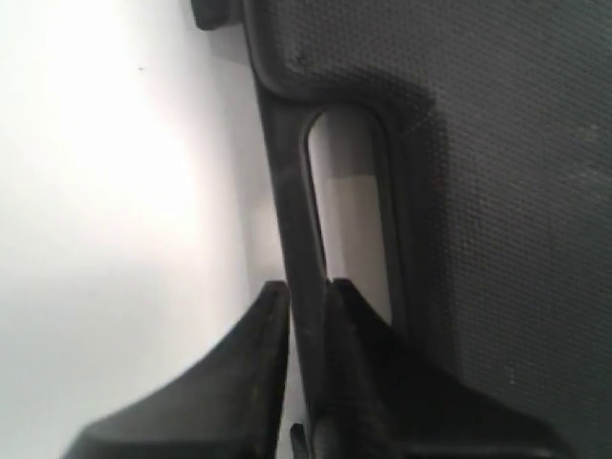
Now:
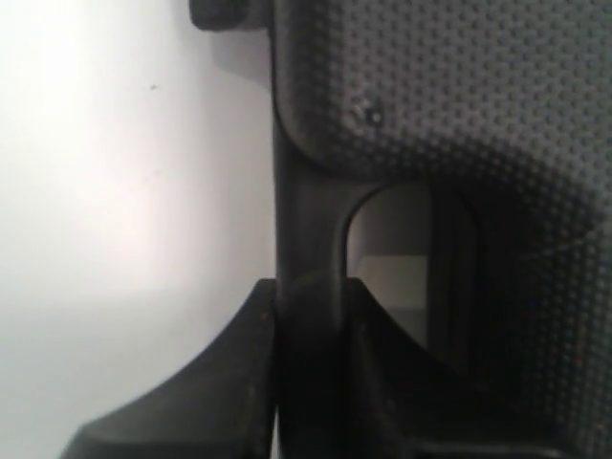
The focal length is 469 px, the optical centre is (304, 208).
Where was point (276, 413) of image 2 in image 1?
on the gripper
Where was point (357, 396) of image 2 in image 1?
on the gripper
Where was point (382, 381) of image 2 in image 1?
on the gripper
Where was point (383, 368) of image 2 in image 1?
on the gripper
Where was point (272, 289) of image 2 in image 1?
on the gripper
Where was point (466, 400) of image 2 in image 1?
on the gripper
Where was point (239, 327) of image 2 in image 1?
on the gripper
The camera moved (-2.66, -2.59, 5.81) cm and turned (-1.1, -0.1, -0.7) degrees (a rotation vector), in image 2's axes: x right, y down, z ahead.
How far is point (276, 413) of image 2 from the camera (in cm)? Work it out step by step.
Match in image 1: it moves with the camera, so can't triangulate
Depth: about 9.6 cm
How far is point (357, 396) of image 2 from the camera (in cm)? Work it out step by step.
Match in image 1: it moves with the camera, so can't triangulate
Depth: about 8.2 cm
